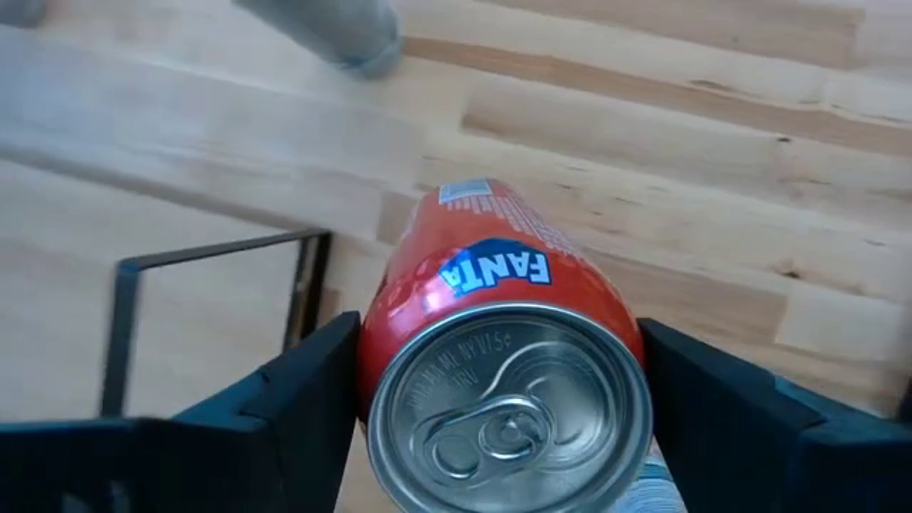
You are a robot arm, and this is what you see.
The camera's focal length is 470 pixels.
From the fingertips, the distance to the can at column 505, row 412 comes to 25mm.
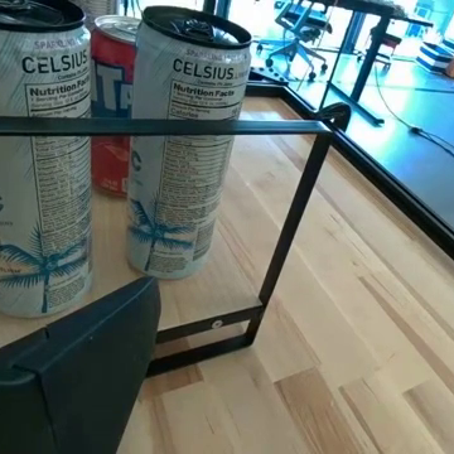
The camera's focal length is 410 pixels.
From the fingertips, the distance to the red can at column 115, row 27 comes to 247mm.
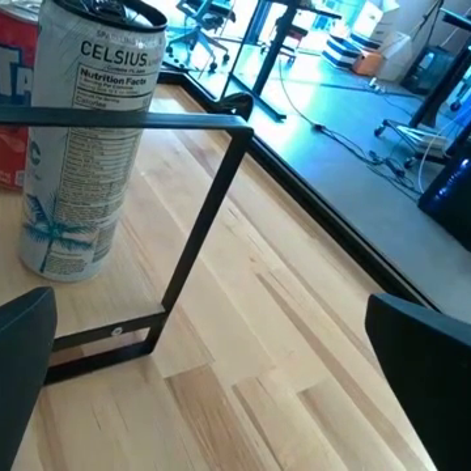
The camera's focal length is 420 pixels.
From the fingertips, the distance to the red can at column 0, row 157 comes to 258mm.
